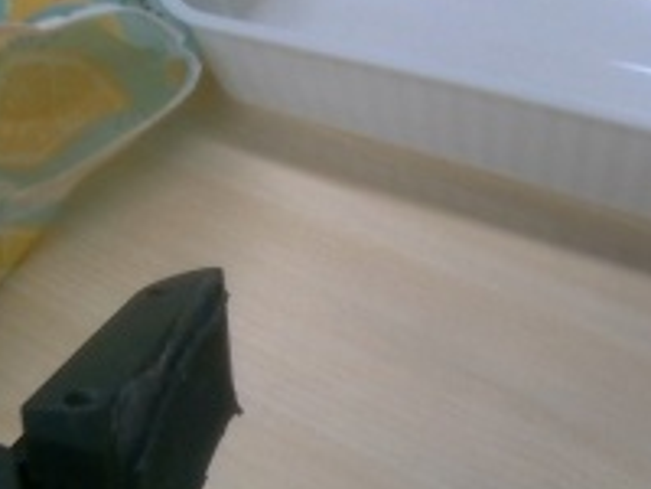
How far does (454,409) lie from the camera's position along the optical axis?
166 mm

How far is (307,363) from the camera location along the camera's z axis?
0.180 meters

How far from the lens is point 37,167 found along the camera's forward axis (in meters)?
0.209

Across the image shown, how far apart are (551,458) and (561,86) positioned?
11.3 centimetres

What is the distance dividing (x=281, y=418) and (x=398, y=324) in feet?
0.122

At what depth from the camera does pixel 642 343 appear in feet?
0.539

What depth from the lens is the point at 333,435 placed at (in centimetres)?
16.9

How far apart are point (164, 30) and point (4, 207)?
0.066 metres

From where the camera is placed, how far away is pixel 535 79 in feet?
0.700

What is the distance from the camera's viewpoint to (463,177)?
0.201 m

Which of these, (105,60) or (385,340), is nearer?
(385,340)

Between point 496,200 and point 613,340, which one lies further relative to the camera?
point 496,200

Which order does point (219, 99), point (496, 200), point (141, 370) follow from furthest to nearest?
point (219, 99) > point (496, 200) > point (141, 370)

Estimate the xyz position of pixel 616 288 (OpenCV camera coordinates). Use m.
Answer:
(0.074, 0.011, 0.173)

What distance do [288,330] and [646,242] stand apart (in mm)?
97

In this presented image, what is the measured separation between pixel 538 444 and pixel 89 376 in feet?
0.382

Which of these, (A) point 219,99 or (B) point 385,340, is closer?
(B) point 385,340

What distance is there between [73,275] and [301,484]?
93mm

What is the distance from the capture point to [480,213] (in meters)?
0.193

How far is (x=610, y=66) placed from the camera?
210 millimetres

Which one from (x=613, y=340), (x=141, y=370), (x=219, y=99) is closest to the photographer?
(x=141, y=370)

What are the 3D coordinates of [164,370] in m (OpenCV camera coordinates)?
(-0.016, 0.013, 0.076)

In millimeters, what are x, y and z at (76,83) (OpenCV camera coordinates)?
(-69, -45, 207)
